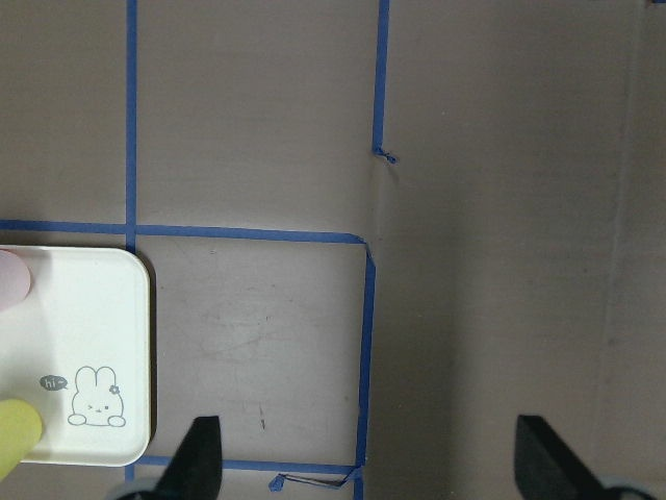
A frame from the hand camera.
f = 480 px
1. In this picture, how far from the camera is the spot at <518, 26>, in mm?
Approximately 454mm.
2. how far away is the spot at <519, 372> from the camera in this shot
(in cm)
Approximately 48.6cm.
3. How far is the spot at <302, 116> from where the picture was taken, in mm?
Approximately 464mm.
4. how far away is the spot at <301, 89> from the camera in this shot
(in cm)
Approximately 46.2cm.
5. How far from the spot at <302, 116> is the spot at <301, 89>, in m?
Approximately 0.025m.
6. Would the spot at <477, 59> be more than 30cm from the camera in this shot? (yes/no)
Yes.
